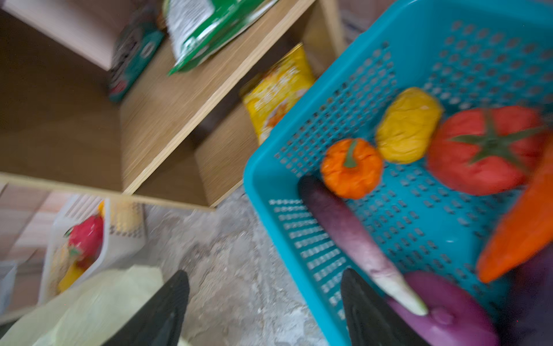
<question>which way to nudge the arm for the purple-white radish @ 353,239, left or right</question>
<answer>right</answer>
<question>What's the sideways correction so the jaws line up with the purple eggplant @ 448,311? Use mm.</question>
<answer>right: 152 mm</answer>
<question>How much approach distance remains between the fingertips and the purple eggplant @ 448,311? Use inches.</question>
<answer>around 1.1 in</answer>
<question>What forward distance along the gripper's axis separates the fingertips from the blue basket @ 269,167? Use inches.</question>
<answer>around 6.1 in</answer>
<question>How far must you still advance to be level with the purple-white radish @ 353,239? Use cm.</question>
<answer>around 8.8 cm</answer>
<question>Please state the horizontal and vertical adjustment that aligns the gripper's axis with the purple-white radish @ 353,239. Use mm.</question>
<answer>right: 97 mm and down: 65 mm</answer>
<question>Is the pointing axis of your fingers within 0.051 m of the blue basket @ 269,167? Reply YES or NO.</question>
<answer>YES</answer>
